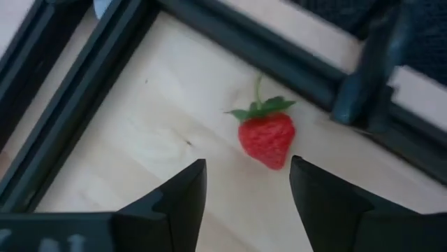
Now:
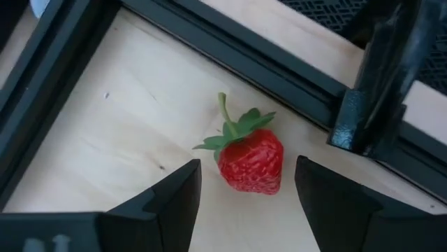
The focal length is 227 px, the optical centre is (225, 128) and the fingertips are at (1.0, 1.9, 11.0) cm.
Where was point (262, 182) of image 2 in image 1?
[273, 151]
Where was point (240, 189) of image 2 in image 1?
[254, 154]
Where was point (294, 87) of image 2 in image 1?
[302, 75]
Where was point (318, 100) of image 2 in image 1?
[322, 85]
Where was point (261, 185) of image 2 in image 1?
[271, 154]
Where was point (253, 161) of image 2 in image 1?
[269, 131]
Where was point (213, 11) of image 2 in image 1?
[237, 12]
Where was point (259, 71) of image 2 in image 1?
[274, 63]
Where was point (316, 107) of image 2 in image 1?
[320, 91]
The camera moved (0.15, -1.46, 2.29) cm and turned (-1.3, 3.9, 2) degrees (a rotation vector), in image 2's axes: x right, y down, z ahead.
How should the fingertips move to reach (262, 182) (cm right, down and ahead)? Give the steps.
Same point in image 1: (273, 151)
Lens distortion: small
Corrected for the turn = (273, 151) rotated by (1.3, -3.9, -2) degrees = (258, 144)
Shift in y = 144 - 182 = -38 px
Pixels from centre = 144 - 128 = 16 px
Depth = (focal length * move down - pixels from centre * move ahead) / shift = (227 * (-1.46) - 16 * 2.29) / (-38) = (-331.42 - 36.64) / (-38) = -368.06 / (-38) = 9.7 cm
Right of the camera = (x - centre x) * depth / focal length = (262 - 225) * 9.7 / 227 = 1.6 cm
Down from the camera = (y - centre y) * depth / focal length = (182 - 128) * 9.7 / 227 = 2.3 cm
From the fingertips = (right, down, depth) - fingertips = (1.6, 2.3, 9.7) - (1.0, 1.9, 11.0) = (0.6, 0.4, -1.3) cm
If I closed now, would that point be between the fingertips? yes
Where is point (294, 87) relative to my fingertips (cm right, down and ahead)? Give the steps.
Same point in image 1: (302, 75)
Lens distortion: small
Corrected for the turn = (302, 75) rotated by (1.3, -3.9, -2) degrees = (284, 68)
Shift in y = 68 - 87 = -19 px
Pixels from centre = 68 - 128 = -60 px
Depth = (focal length * move down - pixels from centre * move ahead) / shift = (227 * (-1.46) - (-60) * 2.29) / (-19) = (-331.42 - (-137.4)) / (-19) = -194.02 / (-19) = 10.2 cm
Right of the camera = (x - centre x) * depth / focal length = (294 - 225) * 10.2 / 227 = 3.1 cm
Down from the camera = (y - centre y) * depth / focal length = (87 - 128) * 10.2 / 227 = -1.8 cm
From the fingertips = (right, down, depth) - fingertips = (3.1, -1.8, 10.2) - (1.0, 1.9, 11.0) = (2.1, -3.7, -0.8) cm
If I closed now, would that point be between the fingertips? no
